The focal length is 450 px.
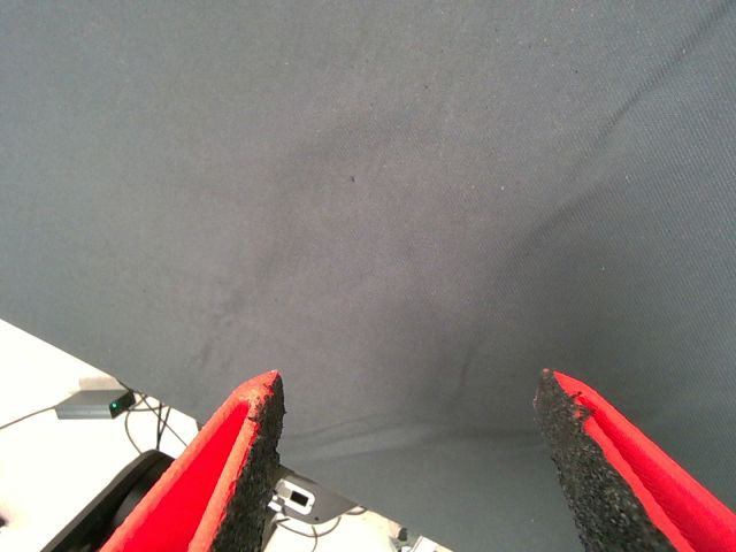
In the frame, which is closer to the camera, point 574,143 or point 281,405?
point 281,405

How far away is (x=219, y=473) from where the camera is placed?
0.235ft

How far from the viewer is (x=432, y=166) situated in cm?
17.8

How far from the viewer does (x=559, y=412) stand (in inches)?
3.43

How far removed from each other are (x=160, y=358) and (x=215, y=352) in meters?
0.034

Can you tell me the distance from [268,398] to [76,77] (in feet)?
0.663

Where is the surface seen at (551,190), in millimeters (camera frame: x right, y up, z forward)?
(69, 36, 170)

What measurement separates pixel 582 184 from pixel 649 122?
30mm

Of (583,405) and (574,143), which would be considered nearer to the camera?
(583,405)

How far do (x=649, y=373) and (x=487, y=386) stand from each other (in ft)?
0.214

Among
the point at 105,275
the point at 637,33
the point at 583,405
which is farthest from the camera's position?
the point at 105,275

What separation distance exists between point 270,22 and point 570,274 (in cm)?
15.7

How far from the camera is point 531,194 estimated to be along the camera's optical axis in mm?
172

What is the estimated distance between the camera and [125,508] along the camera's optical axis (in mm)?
472

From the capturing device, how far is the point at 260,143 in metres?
0.190

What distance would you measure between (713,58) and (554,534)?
0.206 metres

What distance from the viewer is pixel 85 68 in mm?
199

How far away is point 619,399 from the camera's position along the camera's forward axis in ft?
0.607

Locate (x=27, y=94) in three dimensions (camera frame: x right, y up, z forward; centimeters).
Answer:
(-16.5, 9.1, 21.0)

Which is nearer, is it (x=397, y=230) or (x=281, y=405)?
(x=281, y=405)

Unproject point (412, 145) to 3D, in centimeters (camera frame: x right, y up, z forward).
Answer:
(1.6, 5.6, 17.7)

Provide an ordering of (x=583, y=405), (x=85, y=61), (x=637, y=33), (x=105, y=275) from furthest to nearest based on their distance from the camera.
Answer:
(x=105, y=275), (x=85, y=61), (x=637, y=33), (x=583, y=405)

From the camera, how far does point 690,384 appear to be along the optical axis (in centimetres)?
17.7
